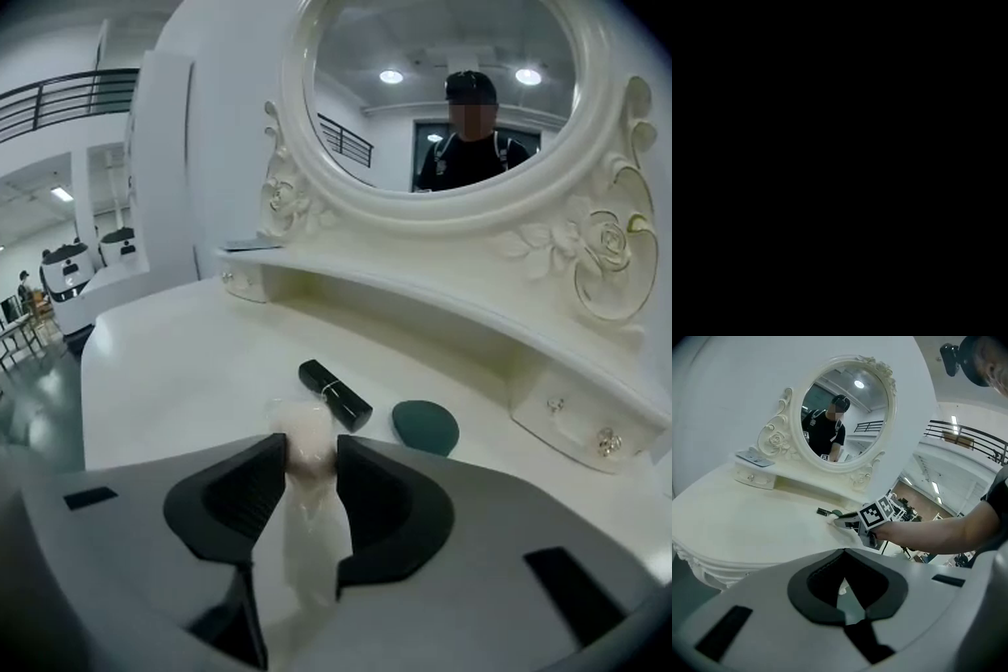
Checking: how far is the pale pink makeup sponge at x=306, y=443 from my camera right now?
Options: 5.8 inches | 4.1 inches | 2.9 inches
4.1 inches
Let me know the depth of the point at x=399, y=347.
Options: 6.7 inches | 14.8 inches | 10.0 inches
10.0 inches
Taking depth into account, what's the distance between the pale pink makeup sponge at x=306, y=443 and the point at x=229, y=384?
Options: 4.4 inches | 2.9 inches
4.4 inches
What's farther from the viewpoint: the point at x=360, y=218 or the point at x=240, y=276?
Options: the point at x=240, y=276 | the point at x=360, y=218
the point at x=240, y=276
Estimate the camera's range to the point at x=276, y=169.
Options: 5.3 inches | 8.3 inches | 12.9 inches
12.9 inches
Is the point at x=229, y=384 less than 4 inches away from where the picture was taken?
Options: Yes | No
No
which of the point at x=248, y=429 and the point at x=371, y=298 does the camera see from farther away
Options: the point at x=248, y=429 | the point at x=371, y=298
the point at x=371, y=298
